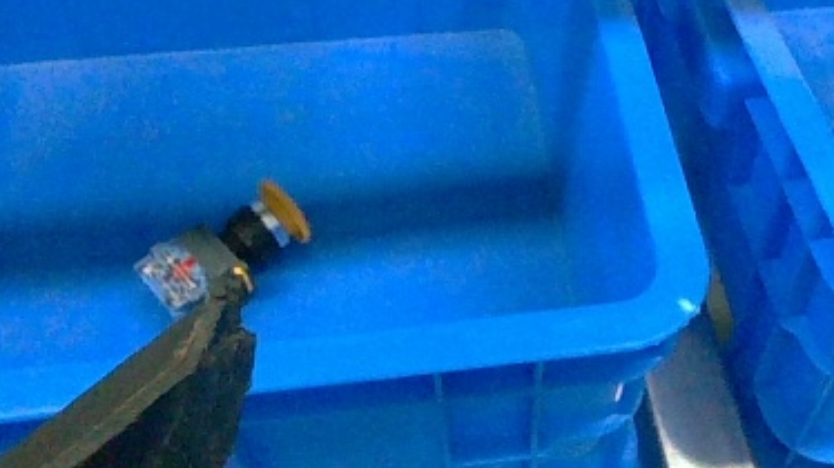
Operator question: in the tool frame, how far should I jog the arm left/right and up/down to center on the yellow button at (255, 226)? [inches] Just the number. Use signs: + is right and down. [-5.8, 7.5]
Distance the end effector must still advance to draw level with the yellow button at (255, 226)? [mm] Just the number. 274
